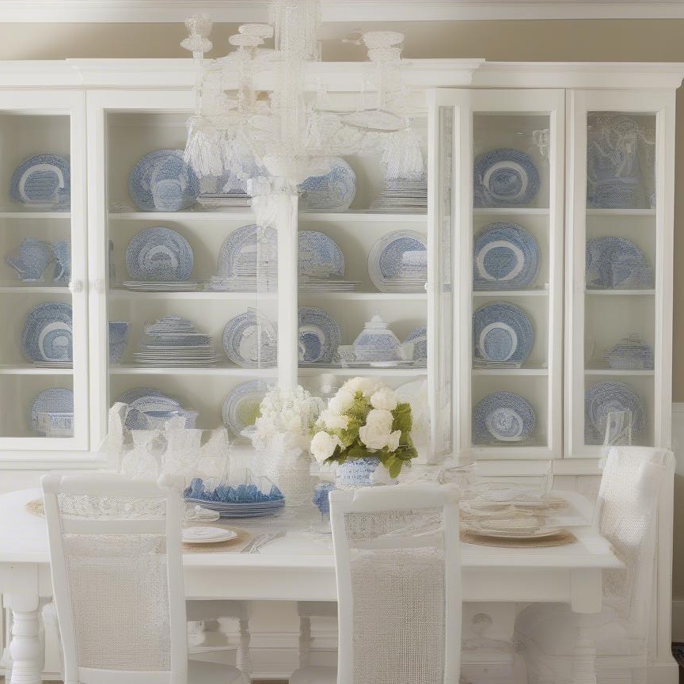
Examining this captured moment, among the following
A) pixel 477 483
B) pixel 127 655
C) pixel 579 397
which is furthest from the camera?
pixel 579 397

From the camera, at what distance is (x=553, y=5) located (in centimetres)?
368

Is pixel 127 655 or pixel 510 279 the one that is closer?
pixel 127 655

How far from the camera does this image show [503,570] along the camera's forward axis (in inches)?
93.9

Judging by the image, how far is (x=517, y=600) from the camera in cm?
241

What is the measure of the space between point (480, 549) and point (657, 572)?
1.35 m

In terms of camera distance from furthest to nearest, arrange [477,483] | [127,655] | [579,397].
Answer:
[579,397] > [477,483] > [127,655]

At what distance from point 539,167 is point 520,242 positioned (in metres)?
0.28

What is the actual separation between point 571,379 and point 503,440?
331mm

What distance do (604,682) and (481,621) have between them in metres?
0.73

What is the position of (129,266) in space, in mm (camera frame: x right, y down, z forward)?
(-799, -284, 3621)

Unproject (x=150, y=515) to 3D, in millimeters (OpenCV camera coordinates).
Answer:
(-446, 406, 2239)

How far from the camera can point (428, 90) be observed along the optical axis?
340cm

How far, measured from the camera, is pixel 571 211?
346 centimetres

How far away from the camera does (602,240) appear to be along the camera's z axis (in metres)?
3.50

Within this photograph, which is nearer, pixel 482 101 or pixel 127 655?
pixel 127 655

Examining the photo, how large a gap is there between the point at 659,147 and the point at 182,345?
6.17 feet

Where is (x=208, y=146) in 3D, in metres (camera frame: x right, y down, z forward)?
(-0.34, -0.50, 2.48)

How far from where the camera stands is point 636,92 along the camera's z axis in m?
3.44

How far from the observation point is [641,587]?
8.90 feet

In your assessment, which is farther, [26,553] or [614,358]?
[614,358]

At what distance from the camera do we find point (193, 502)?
275cm

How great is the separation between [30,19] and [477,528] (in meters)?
2.61
